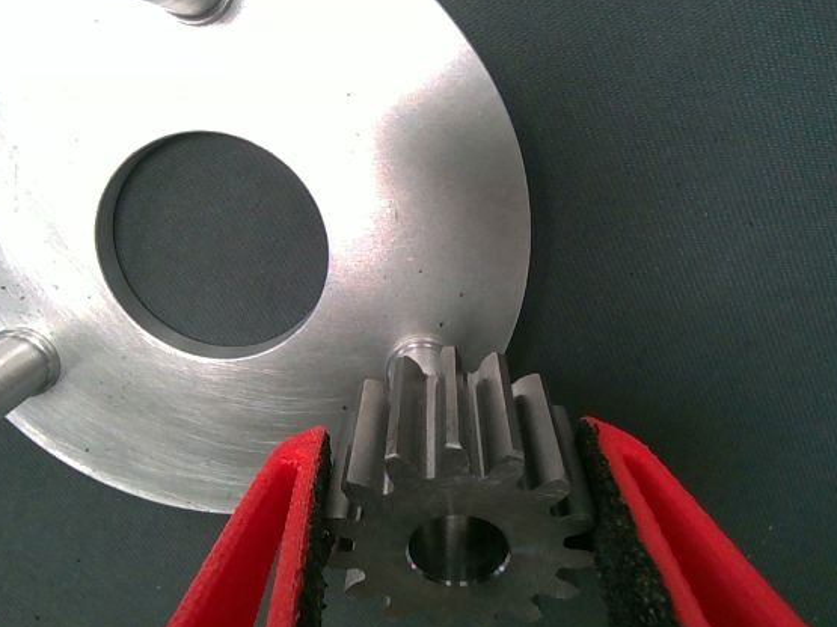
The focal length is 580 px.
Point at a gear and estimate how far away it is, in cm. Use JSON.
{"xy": [459, 493], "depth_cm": 8.0}
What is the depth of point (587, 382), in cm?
14.3
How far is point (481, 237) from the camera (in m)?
0.126
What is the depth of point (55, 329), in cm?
13.4
